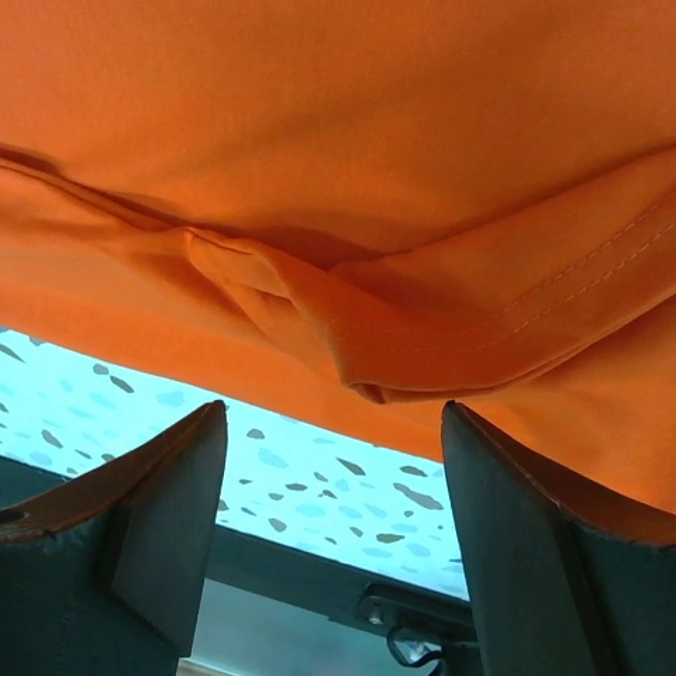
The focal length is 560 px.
Prompt: How much farther forward along the approach axis is the orange cloth seen at [316, 210] than the fingertips? Use cm.
Response: 5.1 centimeters along the approach axis.

